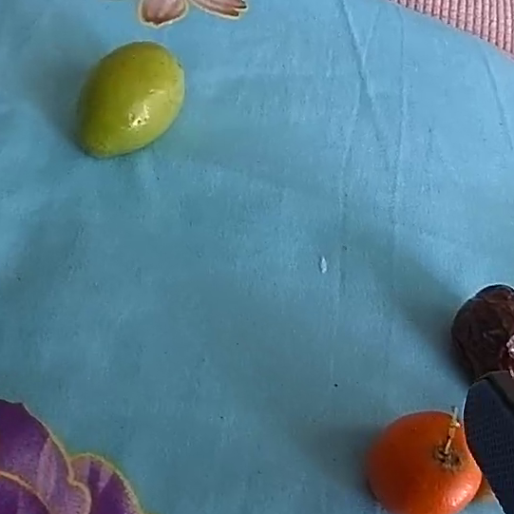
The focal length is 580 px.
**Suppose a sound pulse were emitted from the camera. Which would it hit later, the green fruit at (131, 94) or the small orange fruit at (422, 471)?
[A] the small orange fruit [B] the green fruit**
[B] the green fruit

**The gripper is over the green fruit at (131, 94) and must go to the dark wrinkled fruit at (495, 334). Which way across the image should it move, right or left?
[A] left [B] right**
[B] right

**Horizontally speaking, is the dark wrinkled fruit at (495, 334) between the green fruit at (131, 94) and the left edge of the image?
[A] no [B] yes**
[A] no

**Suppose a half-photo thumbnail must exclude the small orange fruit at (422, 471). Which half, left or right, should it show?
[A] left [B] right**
[A] left

